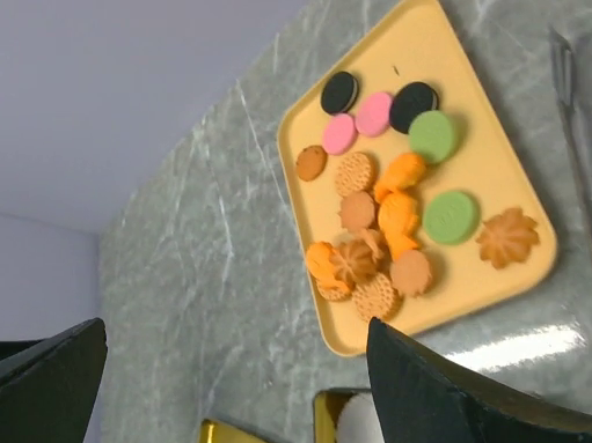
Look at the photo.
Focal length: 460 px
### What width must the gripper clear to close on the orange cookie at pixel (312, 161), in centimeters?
4.2 centimeters

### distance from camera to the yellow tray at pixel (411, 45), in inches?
17.1 inches or so.

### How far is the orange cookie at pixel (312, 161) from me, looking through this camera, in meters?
0.513 meters from the camera.

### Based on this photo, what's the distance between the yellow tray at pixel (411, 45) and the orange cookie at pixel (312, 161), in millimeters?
It's about 149 millimeters.

